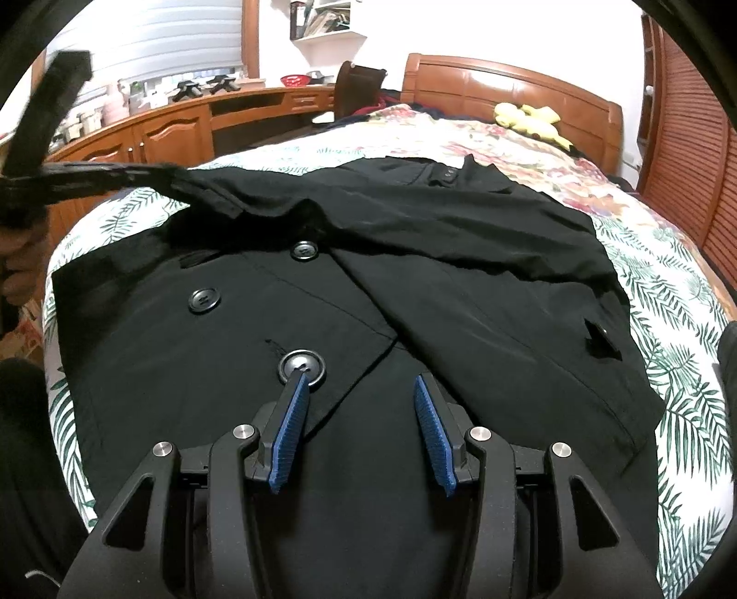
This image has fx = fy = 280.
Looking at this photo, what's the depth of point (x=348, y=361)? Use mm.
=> Roughly 144 mm.
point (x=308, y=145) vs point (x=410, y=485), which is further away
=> Farther: point (x=308, y=145)
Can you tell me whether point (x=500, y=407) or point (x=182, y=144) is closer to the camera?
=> I'd say point (x=500, y=407).
